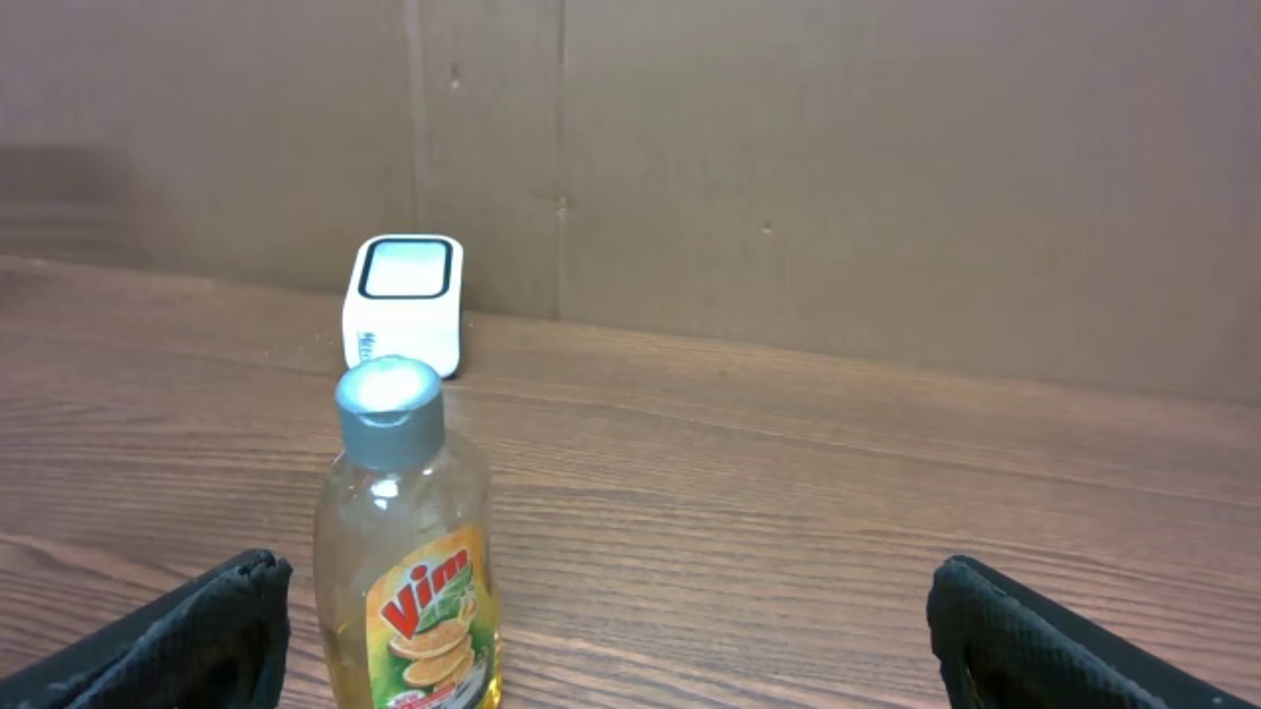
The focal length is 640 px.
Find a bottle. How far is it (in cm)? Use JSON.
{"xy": [404, 587], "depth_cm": 20.5}
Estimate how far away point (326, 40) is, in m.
0.587
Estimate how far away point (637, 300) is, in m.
0.632
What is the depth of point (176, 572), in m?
0.327
